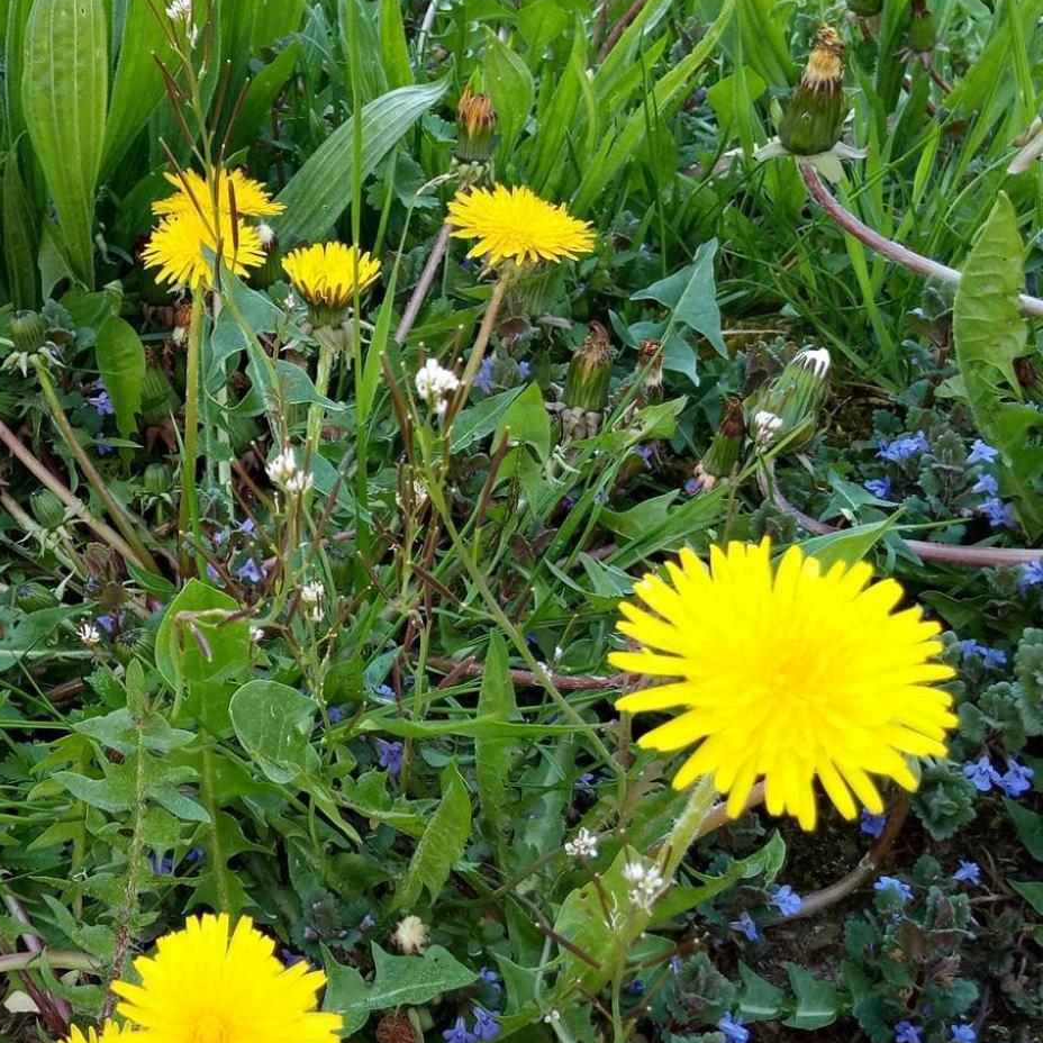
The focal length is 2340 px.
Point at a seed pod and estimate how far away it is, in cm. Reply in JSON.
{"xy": [817, 100], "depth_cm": 47.9}
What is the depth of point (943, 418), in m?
0.506
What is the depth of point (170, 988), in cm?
37.5
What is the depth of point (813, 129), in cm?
48.3
